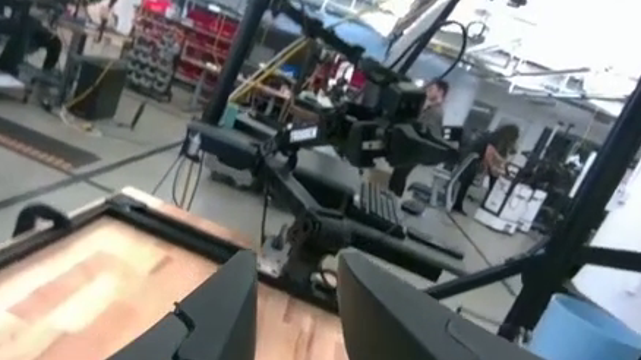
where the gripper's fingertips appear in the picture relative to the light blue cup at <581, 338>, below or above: Above.
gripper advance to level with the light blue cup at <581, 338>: 26.2 cm.
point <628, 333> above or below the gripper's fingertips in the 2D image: Below.
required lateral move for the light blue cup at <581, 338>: Right.
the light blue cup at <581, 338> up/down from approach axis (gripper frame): 21.9 cm down.
